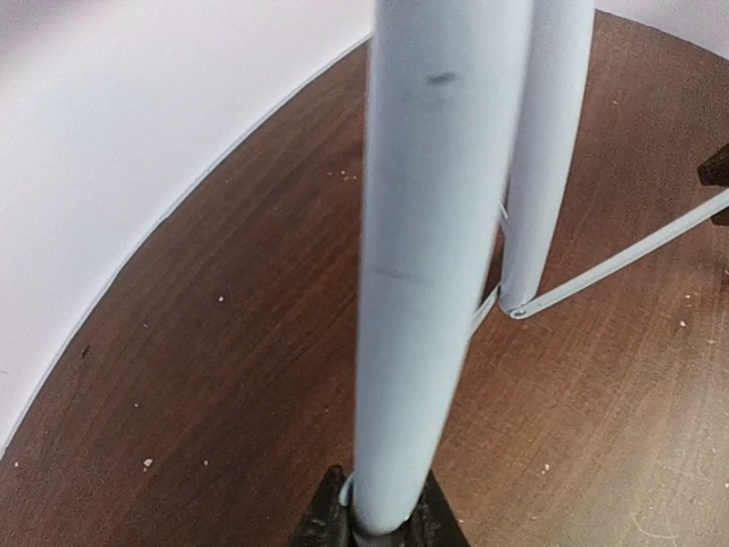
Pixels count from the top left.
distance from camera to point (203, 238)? 31.5 cm.
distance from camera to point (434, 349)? 3.9 cm.
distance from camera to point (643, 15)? 36.7 cm.
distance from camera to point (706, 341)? 18.3 cm.
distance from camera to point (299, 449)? 21.3 cm.
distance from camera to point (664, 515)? 14.5 cm.
